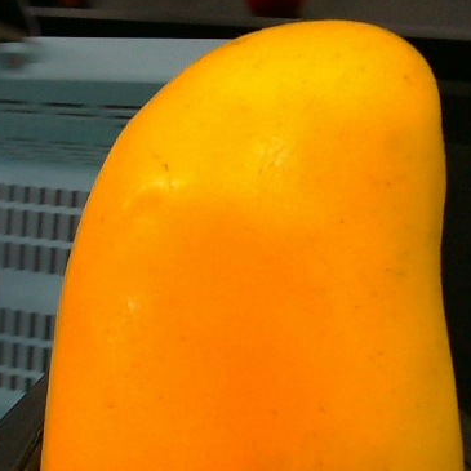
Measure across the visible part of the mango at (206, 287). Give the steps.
Actual size ≈ 5.0 cm
Edge pixels: (63, 287), (440, 287)
Apparent size = 440 - 63 = 377 px
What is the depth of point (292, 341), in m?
0.061
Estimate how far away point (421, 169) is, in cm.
6.5
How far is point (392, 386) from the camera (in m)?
0.061
